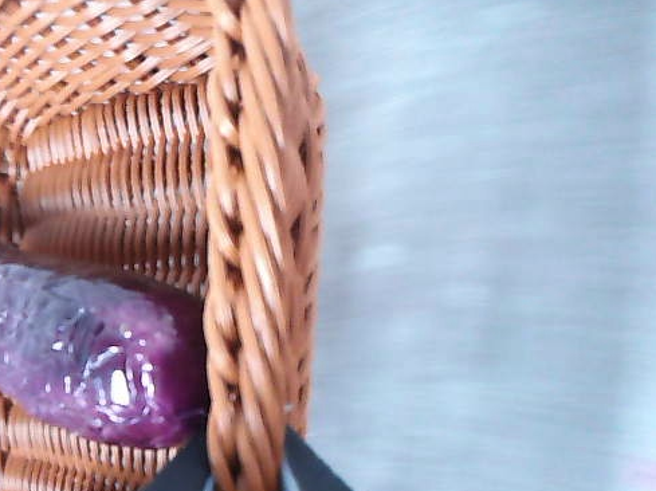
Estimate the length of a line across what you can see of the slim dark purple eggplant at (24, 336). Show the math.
Physical size ≈ 3.2 cm
Edge pixels: (9, 396), (44, 257)
Apparent size = √((44 − 9)² + (396 − 257)²) = 143 px
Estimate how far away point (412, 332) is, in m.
0.240
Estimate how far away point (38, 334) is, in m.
0.126
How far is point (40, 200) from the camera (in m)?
0.242
